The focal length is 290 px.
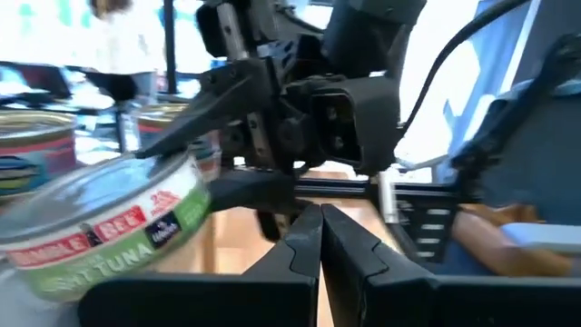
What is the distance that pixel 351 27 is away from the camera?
0.720 ft

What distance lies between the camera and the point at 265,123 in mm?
185

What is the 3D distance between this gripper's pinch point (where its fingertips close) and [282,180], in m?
0.08

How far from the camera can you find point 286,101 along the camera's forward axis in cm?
18.3

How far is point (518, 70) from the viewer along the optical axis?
2384mm

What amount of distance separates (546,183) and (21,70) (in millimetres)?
3033

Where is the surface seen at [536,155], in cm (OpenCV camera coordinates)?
(90.4, -4.0, 107.7)

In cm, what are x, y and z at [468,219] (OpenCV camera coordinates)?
(58.5, 17.5, 97.0)

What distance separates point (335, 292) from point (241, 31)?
0.17 meters

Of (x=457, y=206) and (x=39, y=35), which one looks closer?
(x=457, y=206)

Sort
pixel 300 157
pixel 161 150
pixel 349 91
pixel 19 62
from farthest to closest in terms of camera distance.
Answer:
pixel 19 62 → pixel 300 157 → pixel 349 91 → pixel 161 150

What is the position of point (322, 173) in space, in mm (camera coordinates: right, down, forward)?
(83, 20, 822)

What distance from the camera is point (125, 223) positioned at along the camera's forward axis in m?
0.12

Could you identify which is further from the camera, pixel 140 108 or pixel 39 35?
pixel 39 35

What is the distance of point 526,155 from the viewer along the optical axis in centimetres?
111.1

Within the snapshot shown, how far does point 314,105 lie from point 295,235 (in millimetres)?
124

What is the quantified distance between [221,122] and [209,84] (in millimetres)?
34

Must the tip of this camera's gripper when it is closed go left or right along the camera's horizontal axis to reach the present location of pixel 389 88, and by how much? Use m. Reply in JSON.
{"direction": "right", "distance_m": 0.046}

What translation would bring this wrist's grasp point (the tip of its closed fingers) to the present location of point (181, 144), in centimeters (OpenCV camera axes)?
(-6.7, -3.0, 4.0)

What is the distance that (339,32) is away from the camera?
22.5 cm

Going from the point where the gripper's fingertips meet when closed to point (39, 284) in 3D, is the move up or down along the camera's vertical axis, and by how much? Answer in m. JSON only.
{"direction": "down", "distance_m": 0.026}

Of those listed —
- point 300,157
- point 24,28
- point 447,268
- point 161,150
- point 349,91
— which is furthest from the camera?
point 24,28

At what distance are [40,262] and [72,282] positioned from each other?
0.54 inches

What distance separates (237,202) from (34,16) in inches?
133.51

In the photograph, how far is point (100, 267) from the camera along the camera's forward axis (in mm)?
113

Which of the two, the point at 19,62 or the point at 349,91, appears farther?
the point at 19,62

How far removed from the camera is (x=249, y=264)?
45.7 cm
